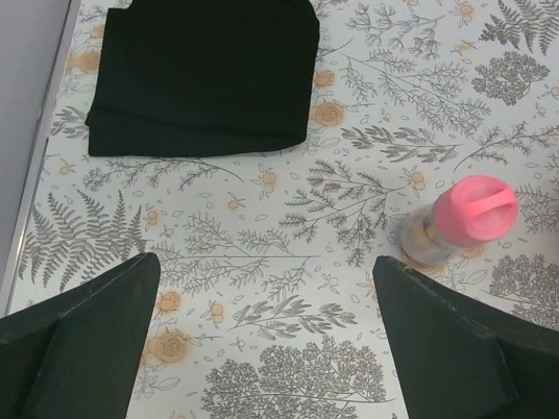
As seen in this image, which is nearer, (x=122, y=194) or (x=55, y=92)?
(x=122, y=194)

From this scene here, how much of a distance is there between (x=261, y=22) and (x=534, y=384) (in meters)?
0.416

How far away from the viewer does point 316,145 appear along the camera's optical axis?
39.9 centimetres

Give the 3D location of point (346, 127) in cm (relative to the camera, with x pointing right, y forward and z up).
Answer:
(6.5, 40.2, 8.0)

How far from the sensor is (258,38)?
41.0 centimetres

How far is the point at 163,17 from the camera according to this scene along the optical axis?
426mm

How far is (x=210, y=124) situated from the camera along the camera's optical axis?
15.38 inches

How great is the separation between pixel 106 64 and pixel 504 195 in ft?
1.261

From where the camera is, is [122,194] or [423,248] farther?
[122,194]

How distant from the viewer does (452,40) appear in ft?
1.380

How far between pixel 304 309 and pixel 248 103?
0.198 m

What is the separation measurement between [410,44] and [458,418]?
40.9 cm

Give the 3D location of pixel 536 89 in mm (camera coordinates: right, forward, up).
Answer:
(251, 403, 117)

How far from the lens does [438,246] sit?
11.78 inches

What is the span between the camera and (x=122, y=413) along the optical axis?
0.380ft

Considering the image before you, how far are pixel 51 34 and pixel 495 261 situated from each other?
537mm

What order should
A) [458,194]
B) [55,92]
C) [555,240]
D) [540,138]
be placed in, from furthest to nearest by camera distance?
[55,92], [540,138], [555,240], [458,194]

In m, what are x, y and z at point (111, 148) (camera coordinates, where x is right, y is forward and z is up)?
(-0.168, 0.403, 0.061)

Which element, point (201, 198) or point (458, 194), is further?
point (201, 198)

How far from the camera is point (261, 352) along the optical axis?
354mm

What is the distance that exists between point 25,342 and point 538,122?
0.449 meters

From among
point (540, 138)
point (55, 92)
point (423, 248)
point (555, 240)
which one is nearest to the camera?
point (423, 248)

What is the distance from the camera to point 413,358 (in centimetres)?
11.2
